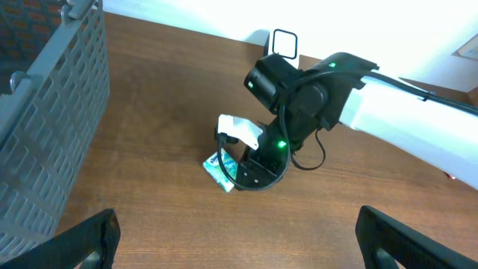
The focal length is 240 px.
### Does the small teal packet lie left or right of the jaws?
Left.

